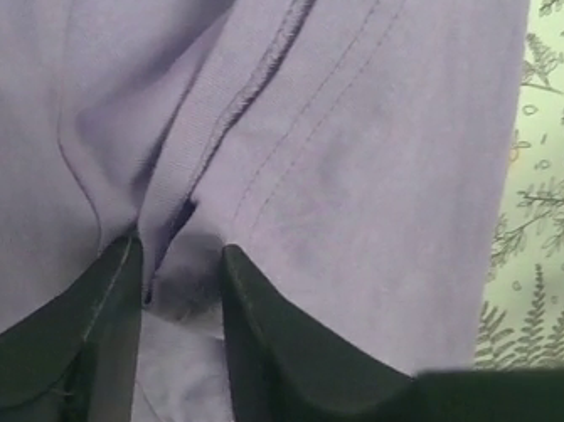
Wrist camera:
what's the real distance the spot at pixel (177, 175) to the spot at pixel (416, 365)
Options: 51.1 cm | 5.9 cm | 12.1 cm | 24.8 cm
12.1 cm
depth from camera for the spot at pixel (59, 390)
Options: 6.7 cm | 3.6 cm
6.7 cm
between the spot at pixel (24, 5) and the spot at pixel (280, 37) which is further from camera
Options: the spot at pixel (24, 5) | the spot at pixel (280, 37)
the spot at pixel (280, 37)
